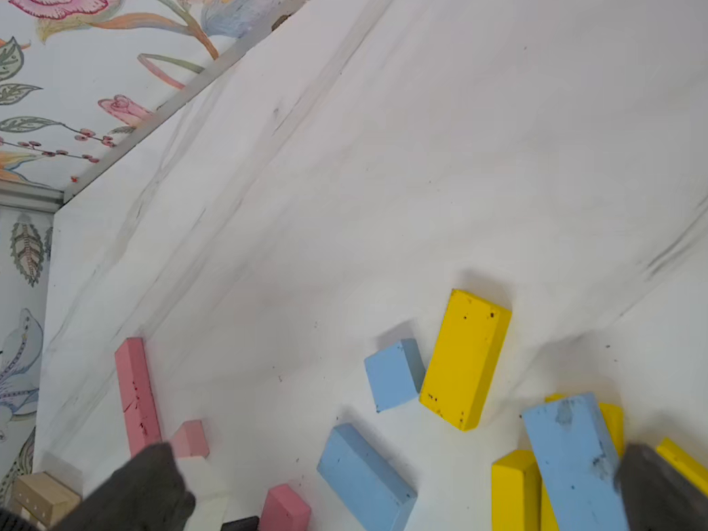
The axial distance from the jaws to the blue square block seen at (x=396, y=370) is 13 centimetres.
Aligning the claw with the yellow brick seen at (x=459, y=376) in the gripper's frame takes 3 centimetres right and 8 centimetres down.
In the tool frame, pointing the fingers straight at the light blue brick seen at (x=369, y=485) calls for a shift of 1 centimetre left and 15 centimetres down.
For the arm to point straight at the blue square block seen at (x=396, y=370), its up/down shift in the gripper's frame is 10 centimetres down.
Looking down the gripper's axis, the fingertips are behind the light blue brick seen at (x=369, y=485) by 10 centimetres.
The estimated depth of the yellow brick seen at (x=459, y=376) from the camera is 23 centimetres.
